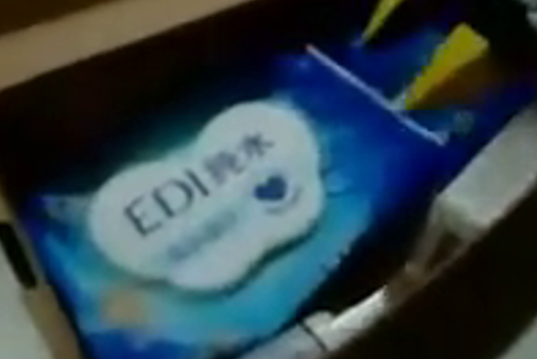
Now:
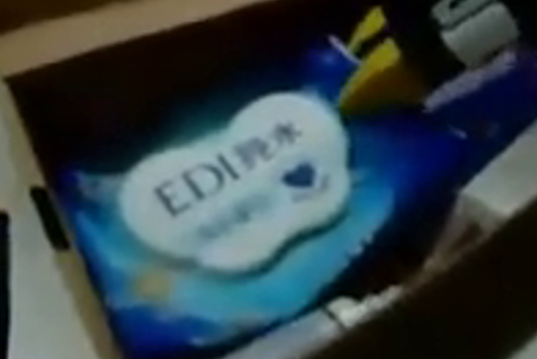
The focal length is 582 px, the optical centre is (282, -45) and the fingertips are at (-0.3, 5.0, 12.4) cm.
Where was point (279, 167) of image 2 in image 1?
[250, 181]
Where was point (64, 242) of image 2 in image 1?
[31, 278]
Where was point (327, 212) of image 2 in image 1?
[301, 225]
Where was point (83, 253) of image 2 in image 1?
[51, 280]
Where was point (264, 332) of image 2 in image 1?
[241, 353]
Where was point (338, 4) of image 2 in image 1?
[309, 4]
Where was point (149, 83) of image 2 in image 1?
[114, 97]
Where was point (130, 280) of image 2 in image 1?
[101, 303]
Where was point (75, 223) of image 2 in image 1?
[42, 249]
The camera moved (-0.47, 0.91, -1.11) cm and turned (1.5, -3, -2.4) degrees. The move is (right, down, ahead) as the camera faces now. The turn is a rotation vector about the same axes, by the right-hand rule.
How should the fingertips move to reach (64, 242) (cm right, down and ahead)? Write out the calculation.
Match in image 1: (31, 278)
Lens distortion: too large to triangulate
Depth ≈ 16.7 cm
Right of the camera ≈ -7.3 cm
Down from the camera ≈ 9.5 cm
Offset = (right, down, depth) - fingertips = (-7.3, 9.5, 16.7) - (-0.3, 5.0, 12.4) = (-7.0, 4.5, 4.3) cm
Between the fingers? no
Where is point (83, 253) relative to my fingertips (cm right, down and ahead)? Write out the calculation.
Match in image 1: (51, 280)
Lens distortion: too large to triangulate
Depth ≈ 20.8 cm
Right of the camera ≈ -8.2 cm
Down from the camera ≈ 12.3 cm
Offset = (right, down, depth) - fingertips = (-8.2, 12.3, 20.8) - (-0.3, 5.0, 12.4) = (-7.9, 7.3, 8.4) cm
Between the fingers? no
